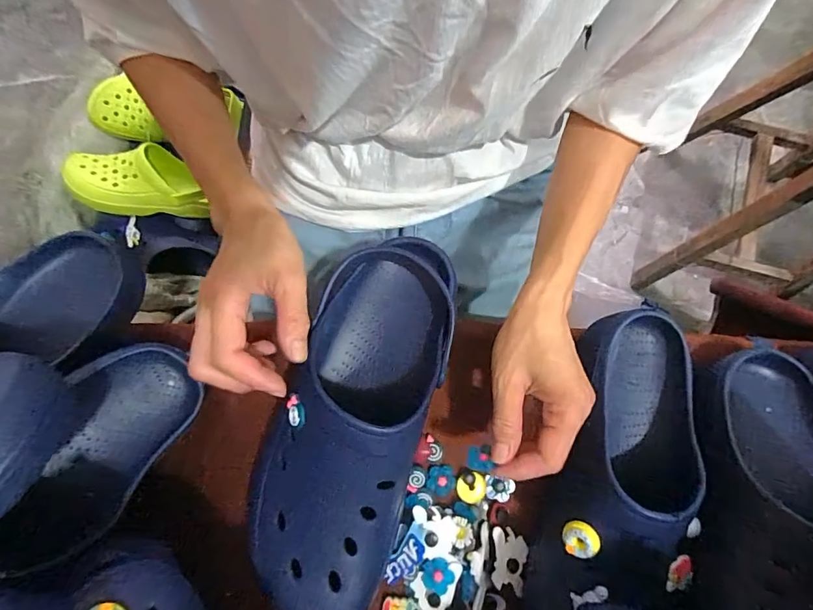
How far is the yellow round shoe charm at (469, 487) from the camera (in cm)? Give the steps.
Opposite edges: (471, 471), (471, 504)
True size ≈ 2.8 cm
Size in the image = 504 - 471 = 33 px
Focal length ≈ 450 px
Distance = focal length * true size / size in the image = 450 * 2.8 / 33 = 38.2 cm
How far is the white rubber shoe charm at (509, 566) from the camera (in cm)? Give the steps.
Opposite edges: (500, 527), (499, 590)
True size ≈ 5.0 cm
Size in the image = sqrt((500 - 499)^2 + (590 - 527)^2) = 63 px
Distance = focal length * true size / size in the image = 450 * 5.0 / 63 = 35.7 cm
